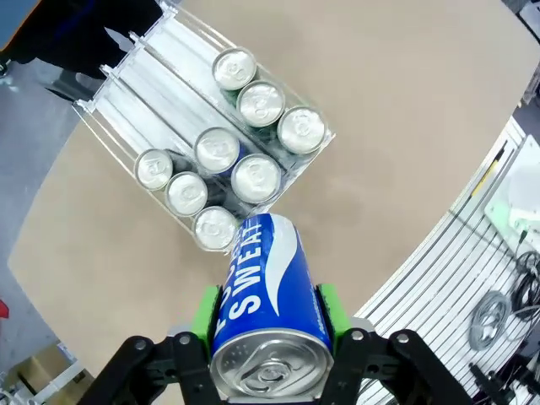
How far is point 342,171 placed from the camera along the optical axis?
45.2 centimetres

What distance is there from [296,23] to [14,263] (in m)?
0.78

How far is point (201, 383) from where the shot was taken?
0.266 ft

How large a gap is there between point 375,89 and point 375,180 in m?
0.15

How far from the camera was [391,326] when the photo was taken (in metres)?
0.59

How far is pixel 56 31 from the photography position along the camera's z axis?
1.532 feet

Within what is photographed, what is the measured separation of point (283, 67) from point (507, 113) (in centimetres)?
42.1

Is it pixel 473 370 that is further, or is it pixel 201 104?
pixel 473 370

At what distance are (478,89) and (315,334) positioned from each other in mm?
541

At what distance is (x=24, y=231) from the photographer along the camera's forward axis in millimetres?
504

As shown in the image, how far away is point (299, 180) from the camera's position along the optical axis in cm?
45.7

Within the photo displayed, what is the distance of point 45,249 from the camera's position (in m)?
0.50

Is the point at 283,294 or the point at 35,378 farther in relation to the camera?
the point at 35,378

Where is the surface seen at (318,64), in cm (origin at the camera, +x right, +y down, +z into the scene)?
(7.5, -22.3, 44.4)

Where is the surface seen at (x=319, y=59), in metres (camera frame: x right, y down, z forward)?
(0.077, -0.232, 0.443)

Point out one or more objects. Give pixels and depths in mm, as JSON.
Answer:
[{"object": "tan desk", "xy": [405, 126], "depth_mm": 440}, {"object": "dispenser", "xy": [117, 80], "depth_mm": 465}]

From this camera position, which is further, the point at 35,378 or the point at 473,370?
the point at 35,378

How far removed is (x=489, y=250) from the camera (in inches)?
22.10
